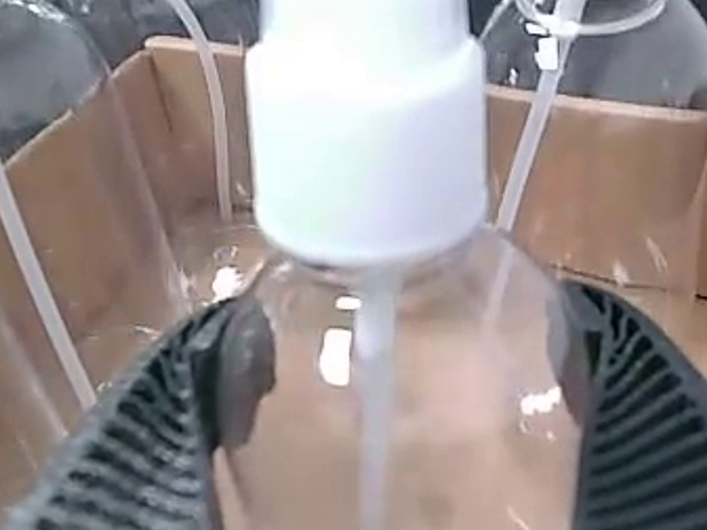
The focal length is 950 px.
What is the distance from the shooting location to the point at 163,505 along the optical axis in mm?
95

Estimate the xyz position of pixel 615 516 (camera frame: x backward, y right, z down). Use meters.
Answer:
(-0.089, 0.024, 0.023)

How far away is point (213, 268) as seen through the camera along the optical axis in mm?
239

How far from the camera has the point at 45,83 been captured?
6.32 inches

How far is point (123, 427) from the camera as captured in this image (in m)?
0.105

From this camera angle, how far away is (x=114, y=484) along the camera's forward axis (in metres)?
0.098

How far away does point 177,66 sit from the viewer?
0.214 meters

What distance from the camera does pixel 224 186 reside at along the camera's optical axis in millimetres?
237

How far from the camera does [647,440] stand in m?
0.097

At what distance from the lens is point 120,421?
105 mm

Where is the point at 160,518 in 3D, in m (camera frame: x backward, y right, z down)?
(-0.094, -0.017, 0.023)
